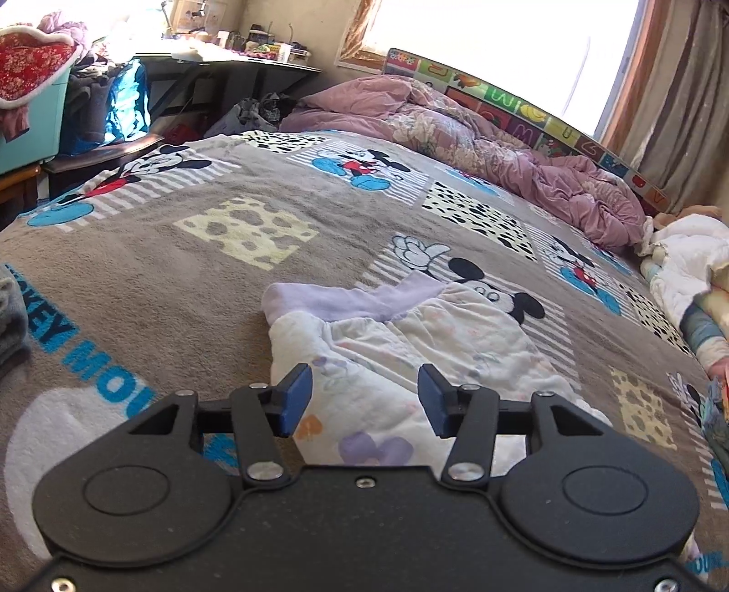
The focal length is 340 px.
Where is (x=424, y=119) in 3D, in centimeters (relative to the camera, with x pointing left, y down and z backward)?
(-23.6, -70.2, -123.6)

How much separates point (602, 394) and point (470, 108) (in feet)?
4.95

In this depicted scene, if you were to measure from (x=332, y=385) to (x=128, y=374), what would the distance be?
5.63 inches

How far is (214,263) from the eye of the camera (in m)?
0.32

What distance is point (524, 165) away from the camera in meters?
1.21

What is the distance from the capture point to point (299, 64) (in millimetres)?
1362

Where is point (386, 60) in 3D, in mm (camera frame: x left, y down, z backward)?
(-99, -1143, -1389)

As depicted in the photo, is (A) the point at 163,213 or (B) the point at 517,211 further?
(B) the point at 517,211

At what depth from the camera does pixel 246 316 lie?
0.901ft

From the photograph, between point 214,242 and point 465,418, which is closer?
point 465,418

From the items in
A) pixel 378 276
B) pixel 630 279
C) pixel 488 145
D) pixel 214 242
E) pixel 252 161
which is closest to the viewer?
pixel 214 242

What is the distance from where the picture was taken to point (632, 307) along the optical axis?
671 millimetres

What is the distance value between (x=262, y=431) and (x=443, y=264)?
1.436 ft

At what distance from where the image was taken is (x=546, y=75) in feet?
4.07

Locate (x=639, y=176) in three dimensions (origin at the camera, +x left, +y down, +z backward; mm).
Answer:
(-1432, -611, -1269)

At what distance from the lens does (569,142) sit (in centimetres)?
134.2

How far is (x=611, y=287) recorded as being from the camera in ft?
2.37

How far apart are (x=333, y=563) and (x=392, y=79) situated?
1629mm

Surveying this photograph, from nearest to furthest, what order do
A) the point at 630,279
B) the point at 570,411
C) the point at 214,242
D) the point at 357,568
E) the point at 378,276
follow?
the point at 357,568 → the point at 570,411 → the point at 214,242 → the point at 378,276 → the point at 630,279

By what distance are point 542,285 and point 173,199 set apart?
602 mm

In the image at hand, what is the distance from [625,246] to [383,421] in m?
1.47

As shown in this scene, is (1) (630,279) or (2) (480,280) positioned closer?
(2) (480,280)

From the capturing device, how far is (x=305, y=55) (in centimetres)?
143.2
